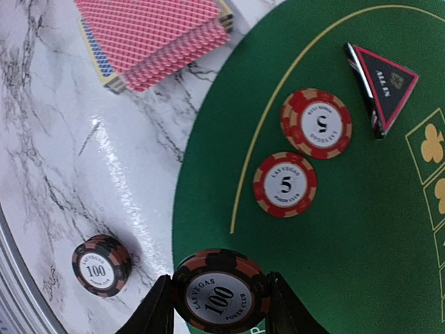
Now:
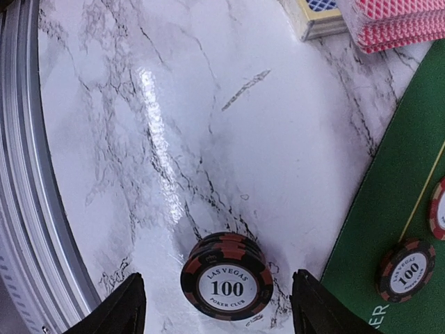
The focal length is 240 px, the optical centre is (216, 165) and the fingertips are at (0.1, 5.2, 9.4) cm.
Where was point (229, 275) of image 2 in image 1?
[93, 261]
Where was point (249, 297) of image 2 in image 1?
[110, 276]
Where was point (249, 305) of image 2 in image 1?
[113, 283]
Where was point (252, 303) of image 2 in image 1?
[114, 281]
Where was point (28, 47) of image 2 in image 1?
out of view
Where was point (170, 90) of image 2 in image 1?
[52, 149]
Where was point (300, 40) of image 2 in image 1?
[115, 94]
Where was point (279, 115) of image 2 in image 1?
[109, 150]
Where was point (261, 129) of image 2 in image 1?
[101, 162]
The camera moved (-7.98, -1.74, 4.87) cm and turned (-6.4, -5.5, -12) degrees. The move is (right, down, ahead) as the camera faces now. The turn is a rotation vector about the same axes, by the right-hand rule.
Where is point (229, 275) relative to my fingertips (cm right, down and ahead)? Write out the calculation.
Same point in image 1: (93, 261)
Lens distortion: too large to triangulate
Estimated depth ~ 9.4 cm
Right of the camera ~ 0.5 cm
Down from the camera ~ 4.6 cm
Offset = (right, down, depth) - fingertips = (0.5, 4.6, 9.4) - (0.1, 5.2, 9.4) = (0.4, -0.6, 0.0) cm
If I closed now, would that point be between the fingertips? yes
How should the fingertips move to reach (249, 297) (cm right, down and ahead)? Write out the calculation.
Same point in image 1: (110, 276)
Lens distortion: too large to triangulate
Estimated depth ~ 9.4 cm
Right of the camera ~ 1.4 cm
Down from the camera ~ 5.8 cm
Offset = (right, down, depth) - fingertips = (1.4, 5.8, 9.4) - (0.1, 5.2, 9.4) = (1.3, 0.6, 0.0) cm
If I closed now, would that point be between the fingertips? yes
